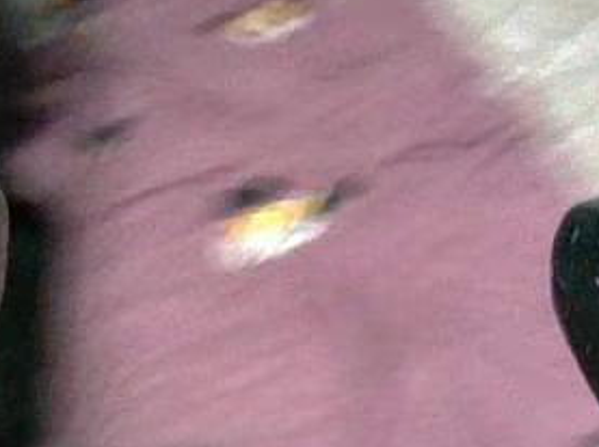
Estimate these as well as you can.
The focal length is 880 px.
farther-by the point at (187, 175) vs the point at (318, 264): 11.9 cm
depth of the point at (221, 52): 105.6 cm
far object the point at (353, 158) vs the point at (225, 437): the point at (353, 158)
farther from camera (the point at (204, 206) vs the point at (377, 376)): the point at (204, 206)
